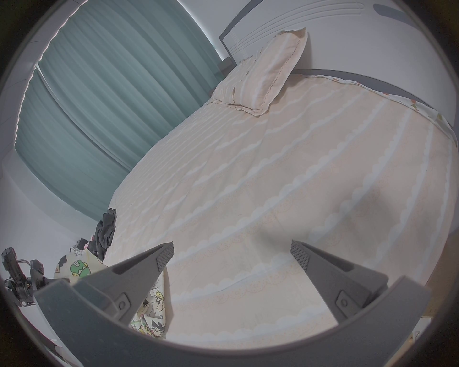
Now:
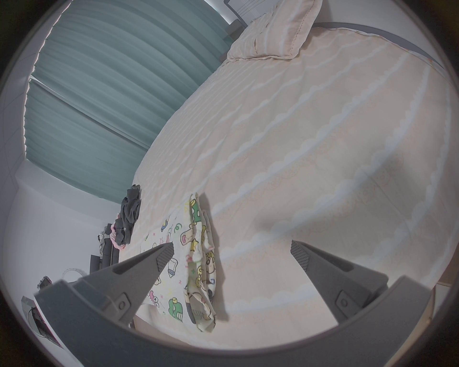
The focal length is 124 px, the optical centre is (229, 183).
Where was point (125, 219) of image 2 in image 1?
[98, 243]
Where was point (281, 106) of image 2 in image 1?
[232, 175]
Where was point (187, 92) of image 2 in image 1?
[174, 122]
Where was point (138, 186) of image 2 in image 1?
[114, 211]
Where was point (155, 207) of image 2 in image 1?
[127, 241]
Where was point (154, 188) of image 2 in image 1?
[127, 220]
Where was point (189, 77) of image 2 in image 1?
[178, 107]
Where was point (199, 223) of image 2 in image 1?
hidden
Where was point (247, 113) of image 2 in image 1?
[207, 175]
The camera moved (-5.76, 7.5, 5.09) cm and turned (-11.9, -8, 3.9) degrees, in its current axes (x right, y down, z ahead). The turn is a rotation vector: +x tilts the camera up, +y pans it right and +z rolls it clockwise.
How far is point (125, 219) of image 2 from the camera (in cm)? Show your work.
In image 1: (98, 243)
Lens distortion: too large to triangulate
Depth ≈ 54.6 cm
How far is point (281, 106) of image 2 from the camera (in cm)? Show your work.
In image 1: (232, 175)
Lens distortion: too large to triangulate
Depth ≈ 20.1 cm
